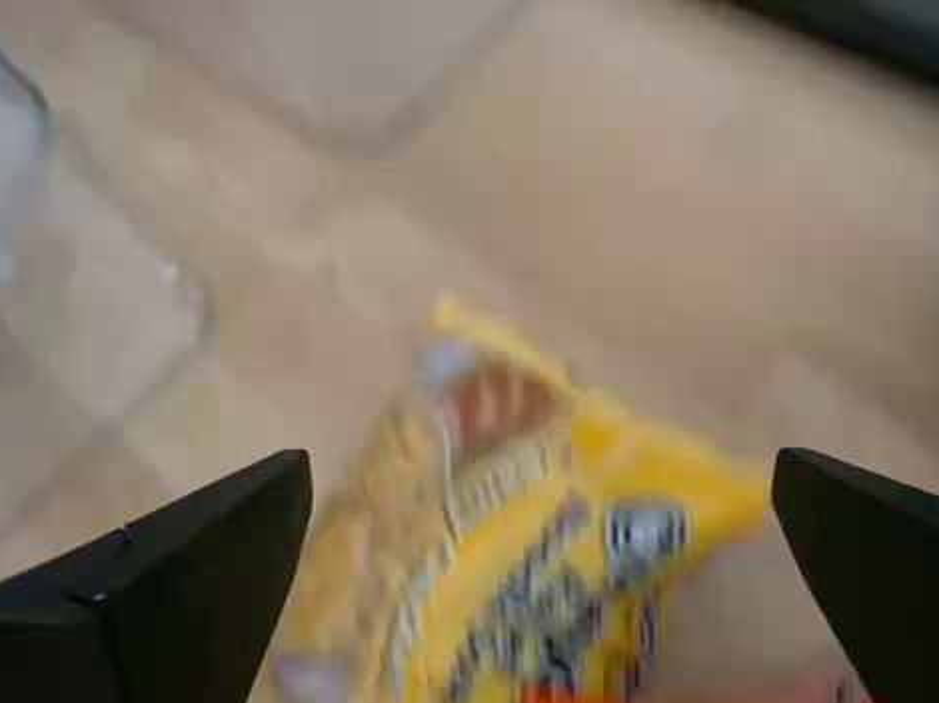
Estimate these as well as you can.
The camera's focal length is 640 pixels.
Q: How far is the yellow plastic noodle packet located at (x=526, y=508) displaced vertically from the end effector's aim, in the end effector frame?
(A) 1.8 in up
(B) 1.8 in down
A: B
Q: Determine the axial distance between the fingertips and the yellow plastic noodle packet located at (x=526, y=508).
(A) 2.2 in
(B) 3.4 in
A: A
